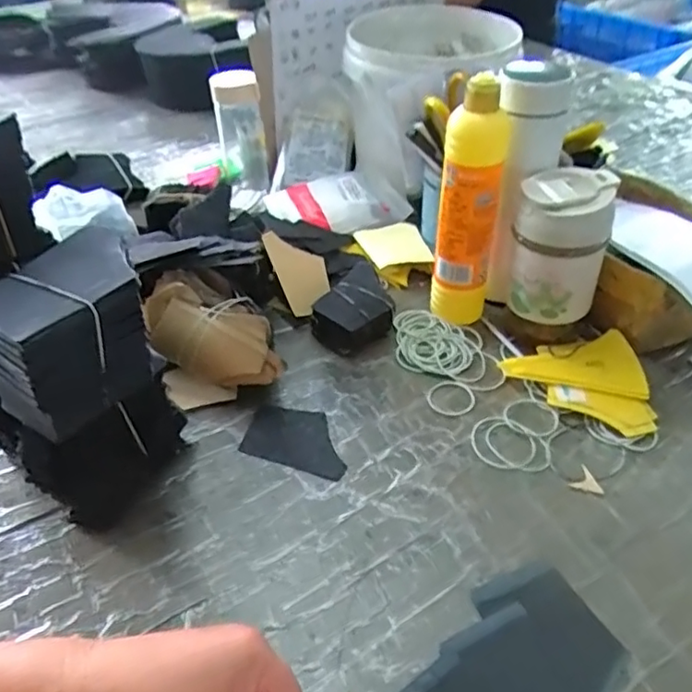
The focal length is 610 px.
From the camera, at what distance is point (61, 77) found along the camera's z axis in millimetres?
1192

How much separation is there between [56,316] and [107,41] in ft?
3.290

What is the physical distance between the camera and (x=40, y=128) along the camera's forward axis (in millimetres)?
1014

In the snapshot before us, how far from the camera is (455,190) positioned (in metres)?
0.525

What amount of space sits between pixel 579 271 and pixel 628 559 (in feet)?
0.770

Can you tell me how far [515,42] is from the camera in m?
0.697

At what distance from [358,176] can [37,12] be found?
1.201m

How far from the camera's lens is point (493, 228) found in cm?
56.0

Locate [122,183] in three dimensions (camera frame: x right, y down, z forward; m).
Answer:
(-0.285, -0.207, 0.780)

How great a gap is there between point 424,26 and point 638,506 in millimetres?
617

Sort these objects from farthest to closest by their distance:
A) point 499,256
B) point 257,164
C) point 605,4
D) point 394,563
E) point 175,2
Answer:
point 605,4 > point 175,2 > point 257,164 > point 499,256 > point 394,563

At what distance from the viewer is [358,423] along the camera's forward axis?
20.79 inches

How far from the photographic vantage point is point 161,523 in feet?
1.485

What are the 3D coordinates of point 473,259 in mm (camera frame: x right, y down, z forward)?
(118, -80, 566)

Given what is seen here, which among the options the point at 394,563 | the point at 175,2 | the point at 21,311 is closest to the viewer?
the point at 21,311

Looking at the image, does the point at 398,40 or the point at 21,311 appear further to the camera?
the point at 398,40

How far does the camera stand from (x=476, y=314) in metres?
0.615

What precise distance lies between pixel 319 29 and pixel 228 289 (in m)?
0.427

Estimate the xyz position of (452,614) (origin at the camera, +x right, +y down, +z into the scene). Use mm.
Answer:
(69, 175, 397)

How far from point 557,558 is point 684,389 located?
220 mm

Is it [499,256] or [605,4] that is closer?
[499,256]

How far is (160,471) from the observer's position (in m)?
0.484

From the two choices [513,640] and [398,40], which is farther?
[398,40]
